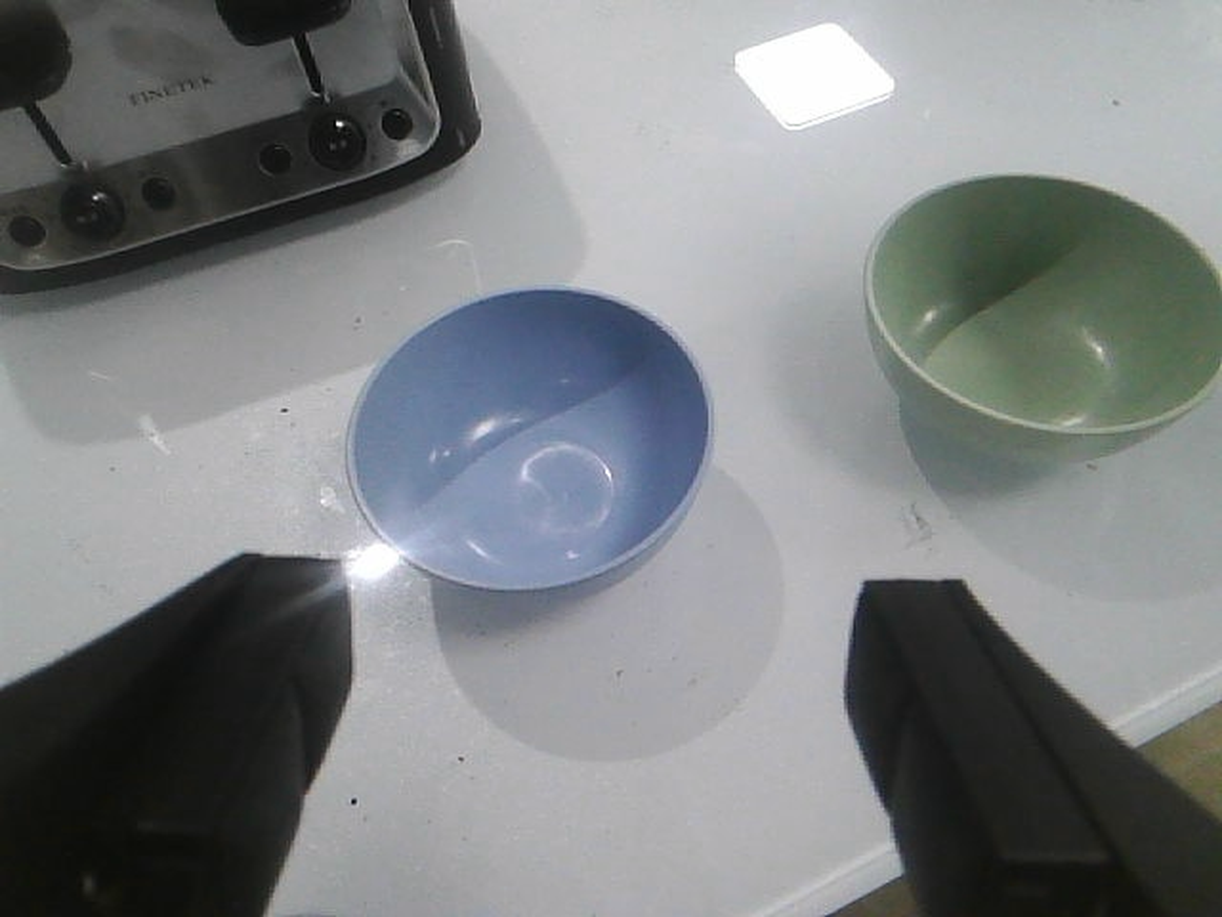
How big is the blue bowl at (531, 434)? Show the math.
Real size ≈ 13.2 cm
Edge pixels: (350, 439), (709, 439)
Apparent size = 709 - 350 = 359 px
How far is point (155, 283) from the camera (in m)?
0.472
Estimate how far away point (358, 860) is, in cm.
31.2
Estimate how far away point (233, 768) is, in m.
0.077
